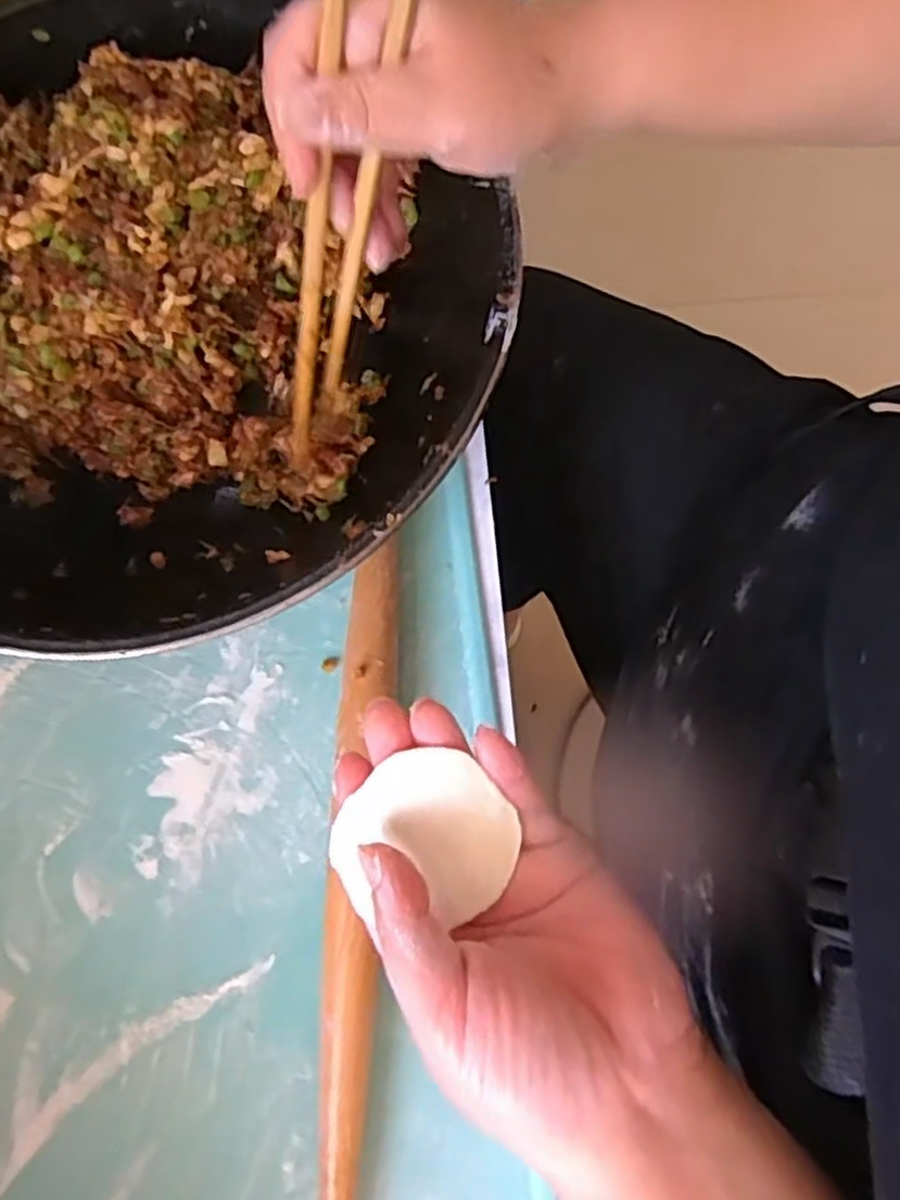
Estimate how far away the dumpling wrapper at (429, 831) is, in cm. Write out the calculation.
Edges: (446, 748), (446, 931)
True size ≈ 5.9 cm
Size in the image = 931 − 748 = 183 px
Focal length ≈ 790 px
Depth = focal length × true size ÷ size in the image = 790 × 5.9 ÷ 183 = 25.5 cm
